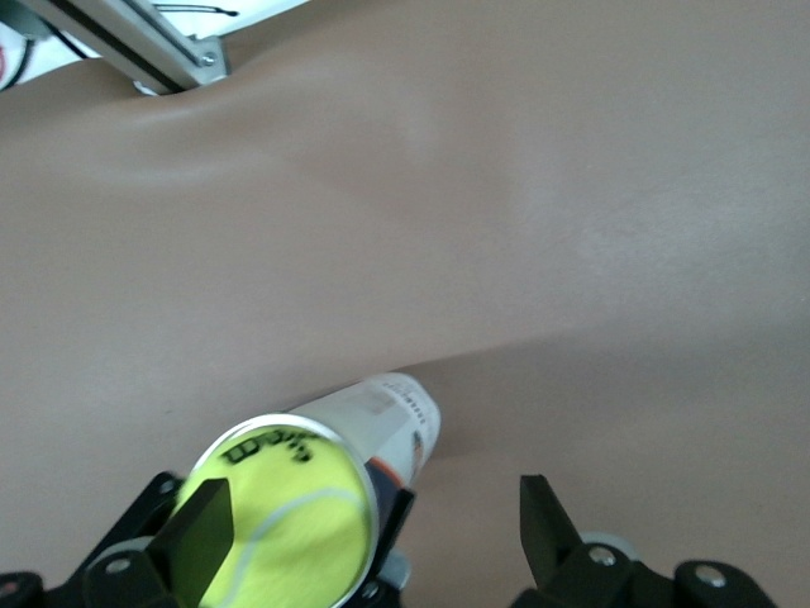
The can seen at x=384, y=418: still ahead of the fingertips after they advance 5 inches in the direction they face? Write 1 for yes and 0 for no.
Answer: 0
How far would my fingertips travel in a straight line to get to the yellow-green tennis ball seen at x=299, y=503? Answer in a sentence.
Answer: From the end effector fingertips to the yellow-green tennis ball seen at x=299, y=503 it is 1.0 inches.
